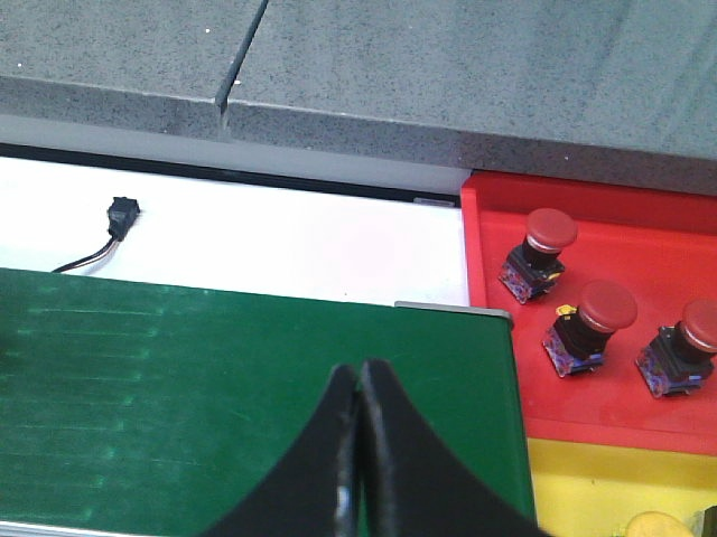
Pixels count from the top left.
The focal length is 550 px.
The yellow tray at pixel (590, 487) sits 0.359 m from the camera.
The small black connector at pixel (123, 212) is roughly 0.023 m across.
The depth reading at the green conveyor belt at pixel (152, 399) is 0.308 m.
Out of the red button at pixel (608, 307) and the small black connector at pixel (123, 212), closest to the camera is the red button.
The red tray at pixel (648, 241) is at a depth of 0.513 m.
